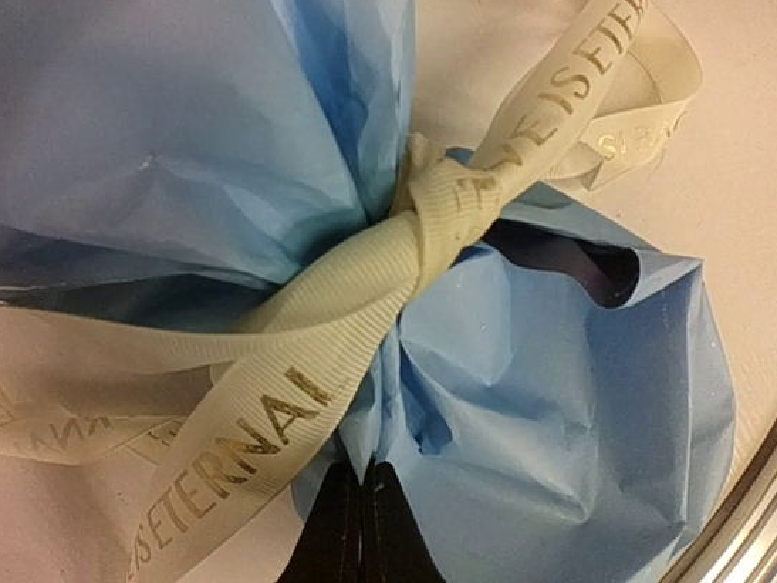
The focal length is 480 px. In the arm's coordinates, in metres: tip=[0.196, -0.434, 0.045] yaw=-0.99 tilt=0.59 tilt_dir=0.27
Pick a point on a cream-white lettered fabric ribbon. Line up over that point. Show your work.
Cream-white lettered fabric ribbon: at (51, 387)
Spot straight below the gripper: (337, 425)
Error right in the picture ≈ -0.090 m
Error up in the picture ≈ 0.007 m
Picture right, in the arm's axes = (cos(yaw), sin(yaw)) = (cos(-0.99), sin(-0.99)) = (0.549, -0.836)
Picture up, in the arm's axes = (-sin(yaw), cos(yaw)) = (0.836, 0.549)
Move = error right × picture right + error up × picture up = -0.090 × (0.549, -0.836) + 0.007 × (0.836, 0.549) = (-0.044, 0.079) m
New position = tip + move = (0.196, -0.434) + (-0.044, 0.079) = (0.152, -0.355) m
Length of the move = √((-0.044)² + 0.079²) = 0.090 m
Lined up already (within 0.02 m)? 0.090 ≥ 0.02, so no
